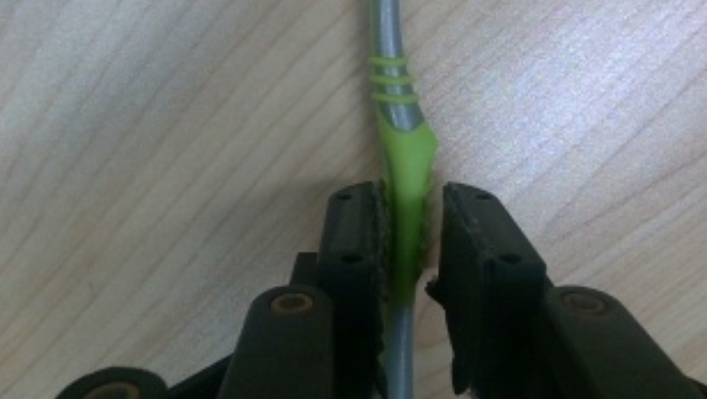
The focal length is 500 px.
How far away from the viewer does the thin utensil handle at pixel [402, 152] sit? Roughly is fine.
3 inches

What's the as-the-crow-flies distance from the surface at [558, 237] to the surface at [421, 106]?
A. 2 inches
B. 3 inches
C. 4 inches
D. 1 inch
A

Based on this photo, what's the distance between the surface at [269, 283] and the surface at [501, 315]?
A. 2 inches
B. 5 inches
A

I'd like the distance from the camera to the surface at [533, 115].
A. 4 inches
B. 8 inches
A

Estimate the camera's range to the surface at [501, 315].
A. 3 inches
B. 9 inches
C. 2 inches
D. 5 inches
A

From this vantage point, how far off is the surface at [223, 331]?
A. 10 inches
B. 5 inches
B

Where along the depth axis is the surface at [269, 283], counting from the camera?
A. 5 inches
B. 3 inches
A

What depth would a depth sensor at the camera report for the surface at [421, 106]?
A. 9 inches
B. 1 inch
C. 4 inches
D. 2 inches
C

